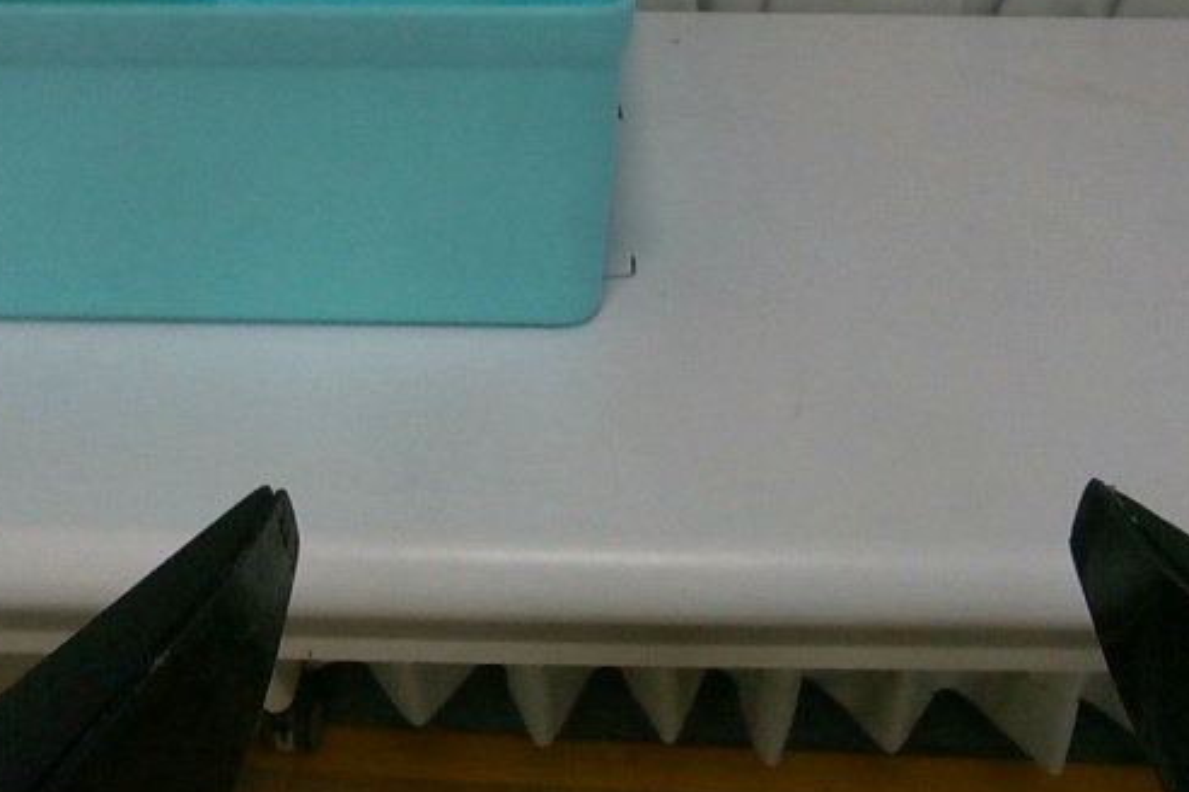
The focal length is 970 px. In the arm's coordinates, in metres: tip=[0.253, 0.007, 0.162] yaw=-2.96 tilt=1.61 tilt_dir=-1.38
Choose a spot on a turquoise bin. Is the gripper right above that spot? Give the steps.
Turquoise bin: at (247, 155)
Spot straight below the gripper: below the image
Gap right in the image ≈ -0.112 m
Gap up in the image ≈ 0.200 m
Image right, in the arm's axes = (cos(yaw), sin(yaw)) = (cos(-2.96), sin(-2.96)) = (-0.984, -0.181)
Image up, in the arm's axes = (-sin(yaw), cos(yaw)) = (0.181, -0.984)
Move = gap right × image right + gap up × image up = -0.112 × (-0.984, -0.181) + 0.200 × (0.181, -0.984) = (0.146, -0.177) m
Target = tip + move = (0.253, 0.007) + (0.146, -0.177) = (0.399, -0.170) m
Length of the move = √(0.146² + (-0.177)²) = 0.229 m
Lined up (within 0.02 m)? 0.229 ≥ 0.02, so no
